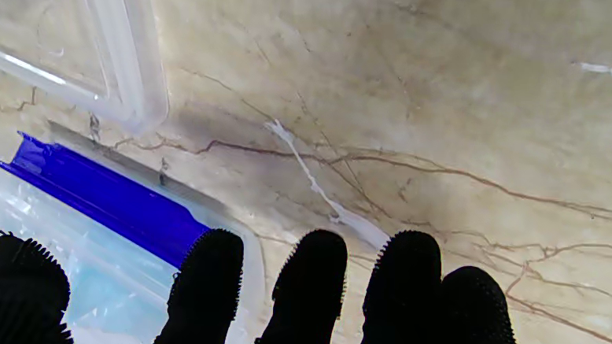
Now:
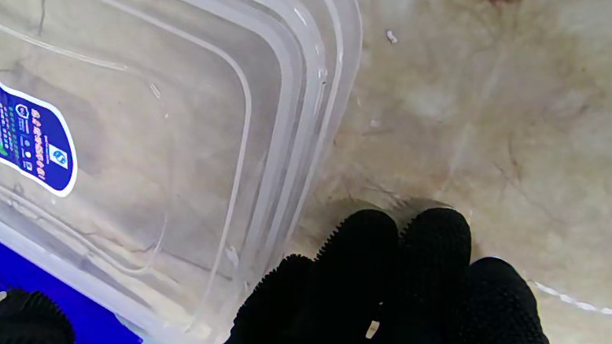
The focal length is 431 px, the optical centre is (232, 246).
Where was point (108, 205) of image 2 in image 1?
[164, 113]
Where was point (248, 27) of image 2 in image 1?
out of view
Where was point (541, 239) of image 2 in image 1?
[572, 7]
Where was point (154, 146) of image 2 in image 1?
[183, 37]
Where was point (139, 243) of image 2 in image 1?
[198, 144]
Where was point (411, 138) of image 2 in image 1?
out of view
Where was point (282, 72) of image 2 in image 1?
out of view
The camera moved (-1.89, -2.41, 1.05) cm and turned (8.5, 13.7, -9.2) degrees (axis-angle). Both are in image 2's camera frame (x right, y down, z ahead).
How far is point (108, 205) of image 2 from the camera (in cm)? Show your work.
Same point in image 1: (164, 113)
Lens distortion: small
Corrected for the turn = (164, 113) rotated by (-8.5, -13.7, 9.2) degrees = (75, 157)
Disparity in y = 157 - 205 = -48 px
Pixels from centre = 157 - 246 = -89 px
Depth = (focal length * move down - pixels from centre * move ahead) / disparity = (431 * (-2.41) - (-89) * 1.05) / (-48) = (-1038.71 - (-93.45)) / (-48) = -945.26 / (-48) = 19.7 cm
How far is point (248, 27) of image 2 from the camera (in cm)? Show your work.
Same point in image 1: out of view, so can't triangulate
Depth ~ 11.1 cm
